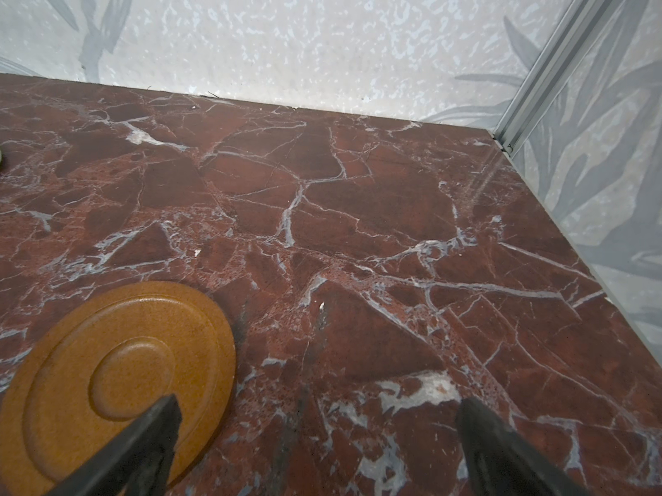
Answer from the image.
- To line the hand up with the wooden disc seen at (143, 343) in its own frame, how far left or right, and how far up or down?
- Left: 96 mm / down: 31 mm.
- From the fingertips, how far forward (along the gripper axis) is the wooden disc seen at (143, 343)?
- 61 mm.
